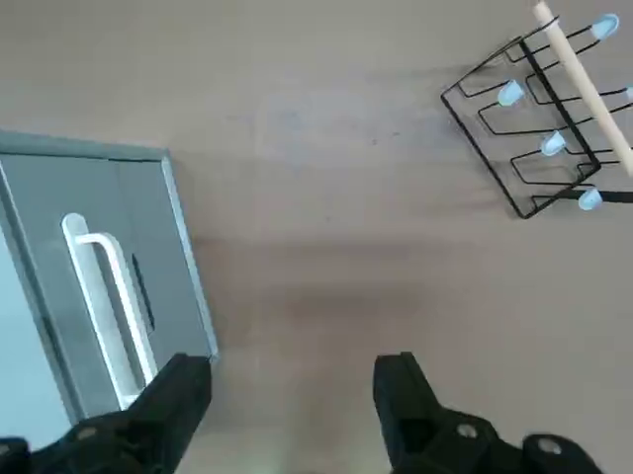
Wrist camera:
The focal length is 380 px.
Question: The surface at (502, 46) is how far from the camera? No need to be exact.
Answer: Roughly 0.54 meters.

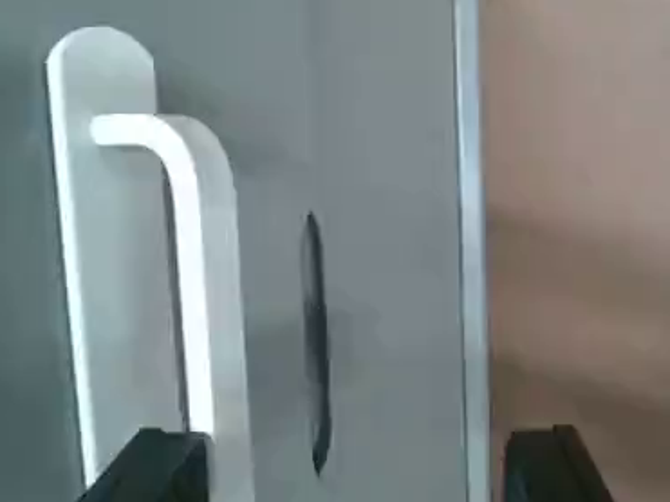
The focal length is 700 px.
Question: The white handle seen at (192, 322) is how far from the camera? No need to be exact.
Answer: Roughly 0.16 meters.

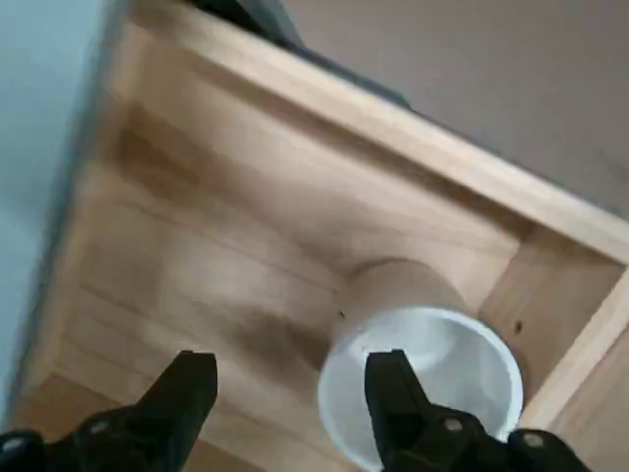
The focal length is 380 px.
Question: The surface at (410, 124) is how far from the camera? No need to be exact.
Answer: Roughly 0.15 meters.

